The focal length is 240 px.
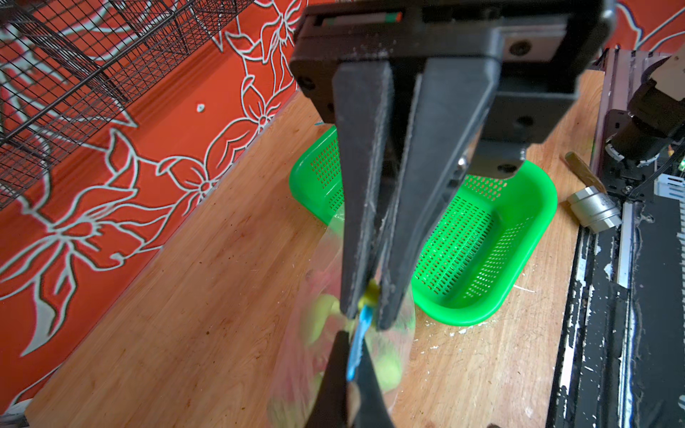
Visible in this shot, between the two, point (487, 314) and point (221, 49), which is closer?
point (487, 314)

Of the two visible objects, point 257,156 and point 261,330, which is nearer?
point 261,330

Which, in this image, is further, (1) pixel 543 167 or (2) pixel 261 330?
(1) pixel 543 167

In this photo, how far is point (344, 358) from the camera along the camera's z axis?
78 mm

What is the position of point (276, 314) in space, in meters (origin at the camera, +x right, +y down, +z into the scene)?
(-0.123, 0.175, 0.417)

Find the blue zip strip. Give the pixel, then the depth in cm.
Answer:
[358, 344], 8.0 cm

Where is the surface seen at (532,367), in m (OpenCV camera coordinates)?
(0.248, 0.202, 0.321)

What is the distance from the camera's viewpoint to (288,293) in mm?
430

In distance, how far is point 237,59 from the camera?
1.842ft

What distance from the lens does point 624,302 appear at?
0.338 meters

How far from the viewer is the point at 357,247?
0.272ft

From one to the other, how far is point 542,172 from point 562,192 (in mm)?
134

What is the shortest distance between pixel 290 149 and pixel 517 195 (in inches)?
19.09

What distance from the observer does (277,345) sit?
0.393 metres

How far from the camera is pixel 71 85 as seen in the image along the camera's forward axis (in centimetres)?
35.2

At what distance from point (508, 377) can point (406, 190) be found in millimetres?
383

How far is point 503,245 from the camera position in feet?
1.206

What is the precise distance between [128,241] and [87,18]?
1.169ft
